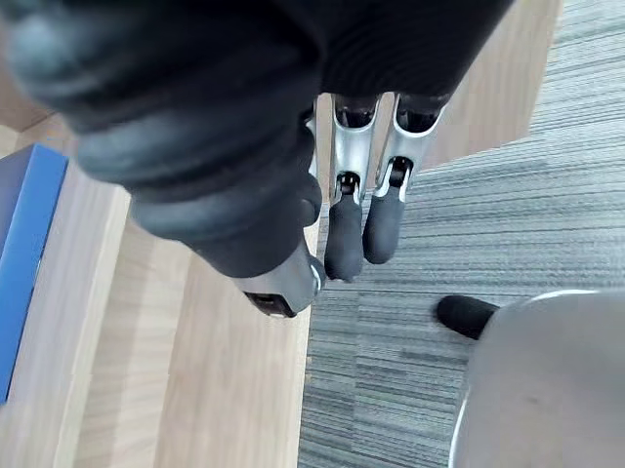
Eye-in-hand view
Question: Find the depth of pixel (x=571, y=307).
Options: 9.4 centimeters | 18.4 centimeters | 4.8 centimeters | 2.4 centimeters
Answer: 18.4 centimeters

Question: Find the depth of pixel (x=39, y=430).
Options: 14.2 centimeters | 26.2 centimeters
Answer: 26.2 centimeters

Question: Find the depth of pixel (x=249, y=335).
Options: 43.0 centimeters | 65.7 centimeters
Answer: 65.7 centimeters

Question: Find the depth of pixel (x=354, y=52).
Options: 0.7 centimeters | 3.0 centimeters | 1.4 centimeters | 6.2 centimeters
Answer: 6.2 centimeters

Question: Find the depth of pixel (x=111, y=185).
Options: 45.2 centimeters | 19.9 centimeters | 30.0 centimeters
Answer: 30.0 centimeters

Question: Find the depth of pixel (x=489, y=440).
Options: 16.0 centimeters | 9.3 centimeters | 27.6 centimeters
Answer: 16.0 centimeters

